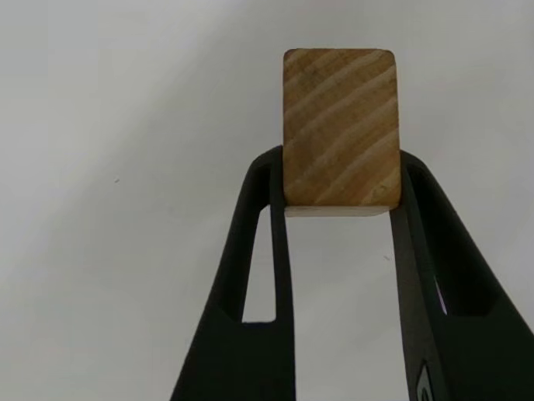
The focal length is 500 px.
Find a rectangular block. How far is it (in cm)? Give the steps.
Location: (339, 81)
Endpoints: (283, 132), (398, 132)
Span in the image = 398 - 283 = 115 px
Real span: about 2.4 cm
Depth = focal length * real span / span in the image = 500 * 2.4 / 115 = 10.4 cm
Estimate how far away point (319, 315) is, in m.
0.303
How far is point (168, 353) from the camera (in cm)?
32.1
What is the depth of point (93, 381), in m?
0.335
